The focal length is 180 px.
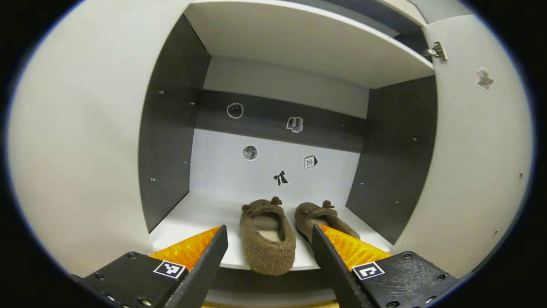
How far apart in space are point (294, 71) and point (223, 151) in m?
0.312

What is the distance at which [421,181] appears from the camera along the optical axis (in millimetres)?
264

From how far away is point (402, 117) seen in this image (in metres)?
0.336

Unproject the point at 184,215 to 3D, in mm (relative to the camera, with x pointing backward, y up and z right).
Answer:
(-343, -157, -201)

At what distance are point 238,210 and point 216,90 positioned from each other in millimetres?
355

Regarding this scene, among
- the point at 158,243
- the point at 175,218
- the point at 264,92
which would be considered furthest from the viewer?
the point at 264,92

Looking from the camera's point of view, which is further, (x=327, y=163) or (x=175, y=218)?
(x=327, y=163)

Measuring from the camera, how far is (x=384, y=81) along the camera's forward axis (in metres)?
0.358

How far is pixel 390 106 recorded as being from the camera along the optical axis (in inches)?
14.92

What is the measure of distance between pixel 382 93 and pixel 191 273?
22.08 inches

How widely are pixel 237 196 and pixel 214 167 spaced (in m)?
0.117

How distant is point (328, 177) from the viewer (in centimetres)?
52.2

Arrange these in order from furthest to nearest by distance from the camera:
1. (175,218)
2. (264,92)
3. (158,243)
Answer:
(264,92) → (175,218) → (158,243)

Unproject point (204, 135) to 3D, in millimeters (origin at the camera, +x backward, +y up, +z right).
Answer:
(-449, 56, -186)

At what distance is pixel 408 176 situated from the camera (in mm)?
302

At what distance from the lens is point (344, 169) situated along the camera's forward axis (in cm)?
52.2

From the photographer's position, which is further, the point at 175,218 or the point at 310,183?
the point at 310,183

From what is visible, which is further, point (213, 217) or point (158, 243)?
point (213, 217)

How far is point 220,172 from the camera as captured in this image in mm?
481

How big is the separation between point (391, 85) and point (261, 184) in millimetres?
488

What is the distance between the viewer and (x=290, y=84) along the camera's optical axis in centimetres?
43.5

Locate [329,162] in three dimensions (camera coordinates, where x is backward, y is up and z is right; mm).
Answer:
(-510, -28, 166)

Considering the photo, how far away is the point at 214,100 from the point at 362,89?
434 millimetres
